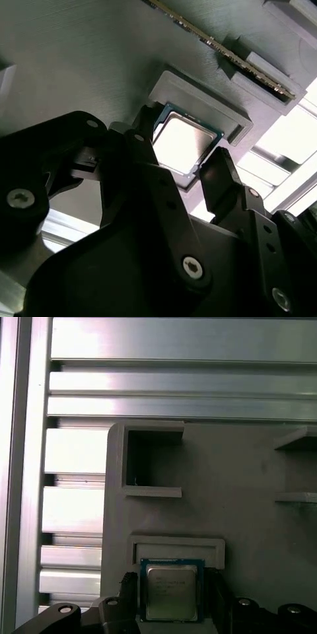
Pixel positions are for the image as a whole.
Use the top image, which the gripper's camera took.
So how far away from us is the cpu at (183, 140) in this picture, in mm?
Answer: approximately 147 mm
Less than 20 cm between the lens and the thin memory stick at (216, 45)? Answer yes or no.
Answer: yes
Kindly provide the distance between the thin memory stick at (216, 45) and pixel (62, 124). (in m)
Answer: approximately 0.070 m
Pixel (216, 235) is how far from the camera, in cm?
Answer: approximately 8.6 cm
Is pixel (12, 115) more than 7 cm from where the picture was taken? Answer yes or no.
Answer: yes
